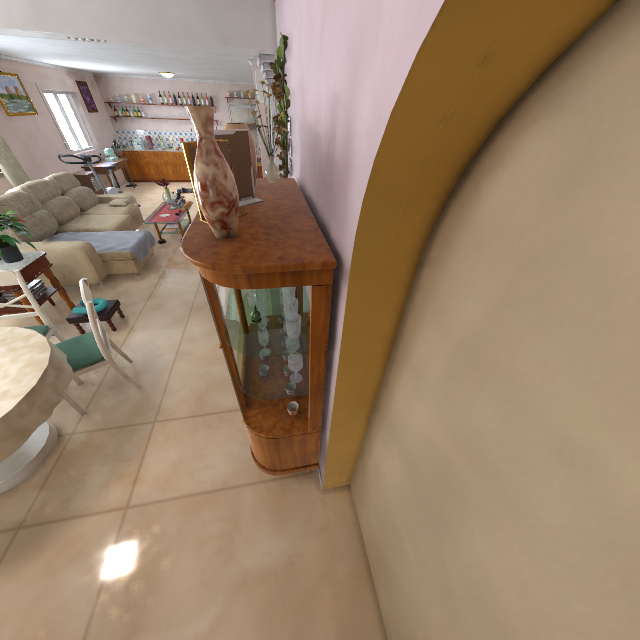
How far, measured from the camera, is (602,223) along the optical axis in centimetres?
31.5

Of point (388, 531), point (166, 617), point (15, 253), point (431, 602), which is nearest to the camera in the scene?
point (431, 602)

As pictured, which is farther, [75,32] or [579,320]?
[75,32]

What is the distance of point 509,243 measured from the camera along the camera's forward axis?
44.0cm

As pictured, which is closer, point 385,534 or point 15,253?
point 385,534

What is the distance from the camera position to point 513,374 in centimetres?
45.6

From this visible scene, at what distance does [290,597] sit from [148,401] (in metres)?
1.806

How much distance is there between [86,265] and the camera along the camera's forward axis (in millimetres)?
3367

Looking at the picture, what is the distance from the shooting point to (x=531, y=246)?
1.325 feet

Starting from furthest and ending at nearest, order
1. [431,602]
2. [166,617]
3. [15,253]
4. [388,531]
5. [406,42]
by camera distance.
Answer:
1. [15,253]
2. [166,617]
3. [388,531]
4. [431,602]
5. [406,42]

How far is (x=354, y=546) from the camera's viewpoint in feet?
5.141

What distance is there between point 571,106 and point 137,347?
11.141ft

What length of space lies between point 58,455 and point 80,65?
8.061 metres

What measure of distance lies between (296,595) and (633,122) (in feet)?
6.945

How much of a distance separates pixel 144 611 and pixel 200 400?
4.138ft

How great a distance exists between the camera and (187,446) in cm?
198.5

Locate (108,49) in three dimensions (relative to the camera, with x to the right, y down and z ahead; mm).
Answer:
(-2924, -3740, 3523)

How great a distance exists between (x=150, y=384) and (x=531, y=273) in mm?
2867

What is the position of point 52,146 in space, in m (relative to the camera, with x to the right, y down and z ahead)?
(-5.663, -3.673, 5.394)

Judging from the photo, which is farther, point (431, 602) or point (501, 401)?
point (431, 602)

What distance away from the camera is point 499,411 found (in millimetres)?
493

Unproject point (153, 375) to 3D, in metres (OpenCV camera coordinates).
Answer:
(-1.624, 0.541, 2.486)

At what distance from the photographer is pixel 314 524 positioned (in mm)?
1642
